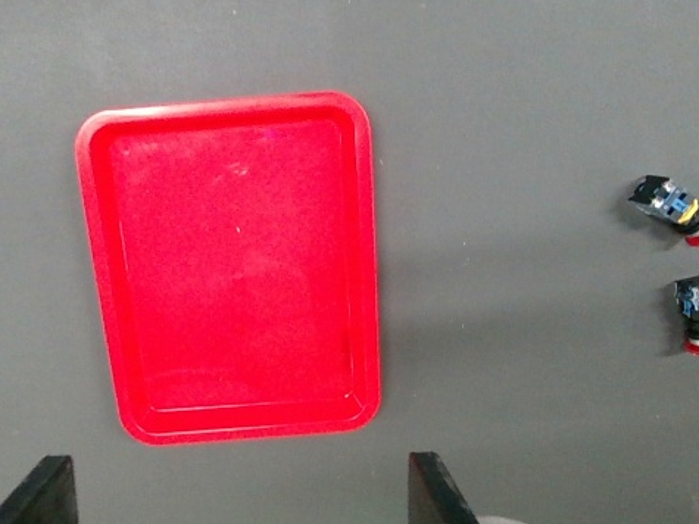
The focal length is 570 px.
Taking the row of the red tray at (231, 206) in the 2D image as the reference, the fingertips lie below it.
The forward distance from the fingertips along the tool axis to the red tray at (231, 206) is 39.3 centimeters.
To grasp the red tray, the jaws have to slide left.
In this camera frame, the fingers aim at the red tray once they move up.
